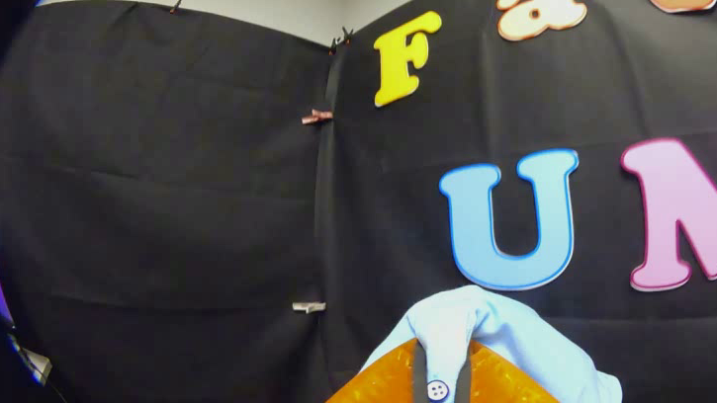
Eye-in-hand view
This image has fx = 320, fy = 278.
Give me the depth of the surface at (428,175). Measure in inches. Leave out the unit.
32
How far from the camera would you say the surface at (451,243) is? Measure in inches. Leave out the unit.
29
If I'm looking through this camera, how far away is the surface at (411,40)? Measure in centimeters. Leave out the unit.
93
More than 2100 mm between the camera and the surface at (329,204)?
nope
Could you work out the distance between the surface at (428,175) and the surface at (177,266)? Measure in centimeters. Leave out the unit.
77
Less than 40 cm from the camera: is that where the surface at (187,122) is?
nope
